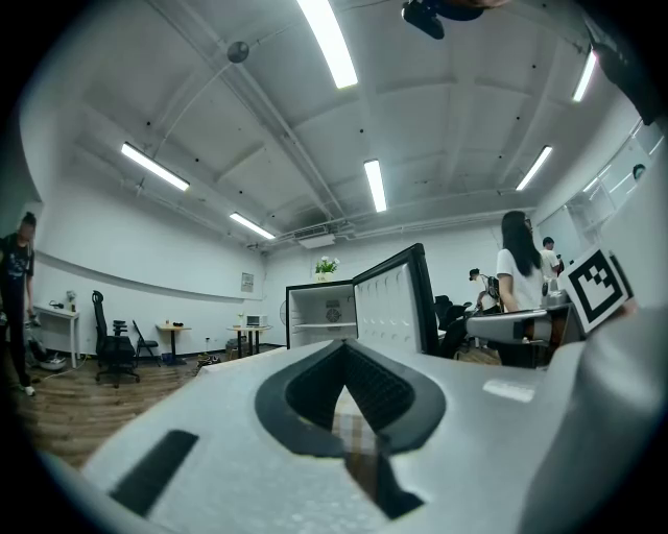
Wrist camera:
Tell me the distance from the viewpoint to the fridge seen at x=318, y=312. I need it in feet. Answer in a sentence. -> I'd estimate 3.2 feet.
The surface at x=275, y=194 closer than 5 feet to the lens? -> no
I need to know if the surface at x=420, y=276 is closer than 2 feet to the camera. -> yes
